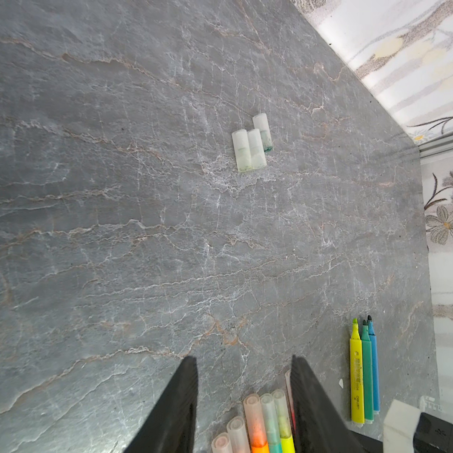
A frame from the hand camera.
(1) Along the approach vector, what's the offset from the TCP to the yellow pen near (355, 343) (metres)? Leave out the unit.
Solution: 0.174
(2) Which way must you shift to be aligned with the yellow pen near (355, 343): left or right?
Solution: right
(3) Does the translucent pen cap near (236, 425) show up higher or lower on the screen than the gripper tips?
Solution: Lower
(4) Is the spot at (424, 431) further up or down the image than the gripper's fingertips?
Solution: Down
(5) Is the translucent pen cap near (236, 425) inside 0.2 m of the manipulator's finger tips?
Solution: Yes
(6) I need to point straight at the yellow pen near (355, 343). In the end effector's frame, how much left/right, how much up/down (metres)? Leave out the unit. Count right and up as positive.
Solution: (0.150, -0.200)
